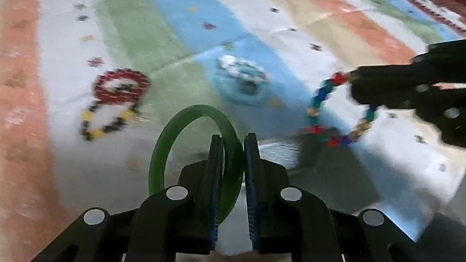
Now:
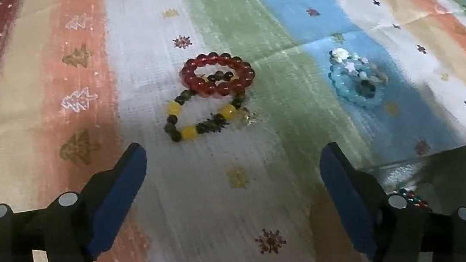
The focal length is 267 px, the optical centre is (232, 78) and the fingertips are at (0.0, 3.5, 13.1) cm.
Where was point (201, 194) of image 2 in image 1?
[106, 179]
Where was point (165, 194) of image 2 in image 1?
[81, 181]
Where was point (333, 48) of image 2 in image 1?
[221, 56]
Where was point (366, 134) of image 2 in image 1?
[247, 125]
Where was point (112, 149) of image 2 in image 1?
[44, 151]
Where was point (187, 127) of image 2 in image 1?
[96, 129]
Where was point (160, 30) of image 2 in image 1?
[79, 53]
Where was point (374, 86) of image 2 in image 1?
[258, 85]
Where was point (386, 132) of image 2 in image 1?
[267, 122]
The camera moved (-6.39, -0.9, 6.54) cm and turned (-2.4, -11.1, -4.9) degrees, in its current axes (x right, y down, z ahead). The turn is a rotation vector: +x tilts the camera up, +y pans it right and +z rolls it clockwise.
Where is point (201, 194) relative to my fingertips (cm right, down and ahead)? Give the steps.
Same point in image 1: (106, 179)
Lens distortion: too large to triangulate
Depth by eye ≈ 19.9 cm
Right of the camera ≈ -2.5 cm
Down from the camera ≈ 9.3 cm
From the fingertips = (right, down, depth) − fingertips = (-2.5, 9.3, 19.9) − (0.0, 3.5, 13.1) = (-2.5, 5.8, 6.8) cm
Would the fingertips close on that exact spot? no
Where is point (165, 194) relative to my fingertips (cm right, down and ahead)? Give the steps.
Same point in image 1: (81, 181)
Lens distortion: too large to triangulate
Depth by eye ≈ 19.6 cm
Right of the camera ≈ -5.4 cm
Down from the camera ≈ 9.3 cm
From the fingertips = (right, down, depth) − fingertips = (-5.4, 9.3, 19.6) − (0.0, 3.5, 13.1) = (-5.4, 5.8, 6.5) cm
Would the fingertips close on that exact spot? no
